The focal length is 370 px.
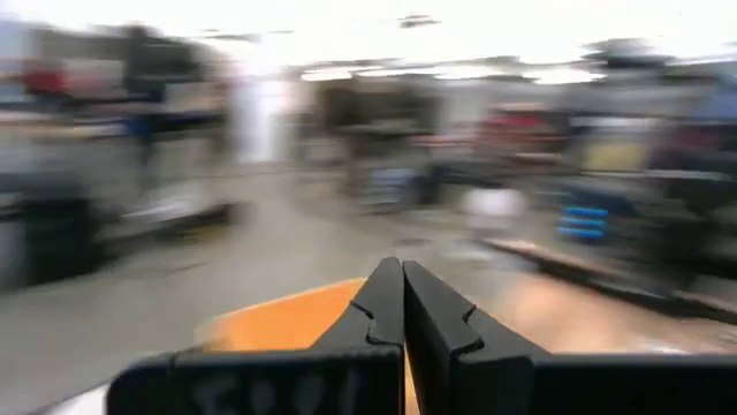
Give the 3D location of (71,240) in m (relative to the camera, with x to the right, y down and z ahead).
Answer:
(-1.782, 0.169, 2.193)

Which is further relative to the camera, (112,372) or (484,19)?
(484,19)

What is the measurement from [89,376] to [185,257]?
3.798 feet

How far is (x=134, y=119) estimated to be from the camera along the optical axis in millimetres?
2954

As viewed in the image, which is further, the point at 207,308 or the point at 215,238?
the point at 215,238

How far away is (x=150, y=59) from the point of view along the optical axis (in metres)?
2.961

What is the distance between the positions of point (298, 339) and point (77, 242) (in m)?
2.501

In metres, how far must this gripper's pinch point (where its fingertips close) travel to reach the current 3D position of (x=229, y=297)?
2.225

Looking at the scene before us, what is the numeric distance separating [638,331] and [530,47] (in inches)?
130.73

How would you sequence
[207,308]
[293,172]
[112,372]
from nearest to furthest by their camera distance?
[112,372] → [207,308] → [293,172]

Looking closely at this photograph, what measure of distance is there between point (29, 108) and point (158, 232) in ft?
3.927

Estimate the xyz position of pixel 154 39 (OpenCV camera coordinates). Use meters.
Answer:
(-1.743, -1.384, 2.970)

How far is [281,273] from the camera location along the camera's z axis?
96.99 inches

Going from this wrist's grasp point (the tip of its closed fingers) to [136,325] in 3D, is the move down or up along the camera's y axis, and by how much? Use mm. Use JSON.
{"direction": "down", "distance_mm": 538}

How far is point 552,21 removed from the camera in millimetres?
3105

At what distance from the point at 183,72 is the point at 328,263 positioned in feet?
6.660

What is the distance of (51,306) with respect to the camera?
1899mm

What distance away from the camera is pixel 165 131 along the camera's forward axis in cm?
308.8

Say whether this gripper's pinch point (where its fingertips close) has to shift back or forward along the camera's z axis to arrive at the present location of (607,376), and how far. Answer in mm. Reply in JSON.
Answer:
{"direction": "back", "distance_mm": 75}

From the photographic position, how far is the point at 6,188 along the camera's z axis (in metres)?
2.000

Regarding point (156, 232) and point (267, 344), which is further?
point (156, 232)

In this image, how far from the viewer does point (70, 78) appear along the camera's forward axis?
8.947 ft

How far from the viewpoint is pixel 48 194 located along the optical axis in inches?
83.48

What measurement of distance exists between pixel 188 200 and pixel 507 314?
332.1 cm

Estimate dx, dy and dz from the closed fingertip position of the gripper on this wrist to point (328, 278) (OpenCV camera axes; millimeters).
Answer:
(-293, 422, 2366)

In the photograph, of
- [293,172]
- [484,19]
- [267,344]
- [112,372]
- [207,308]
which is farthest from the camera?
[293,172]

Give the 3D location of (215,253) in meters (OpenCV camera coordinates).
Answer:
(-1.125, 0.298, 2.688)
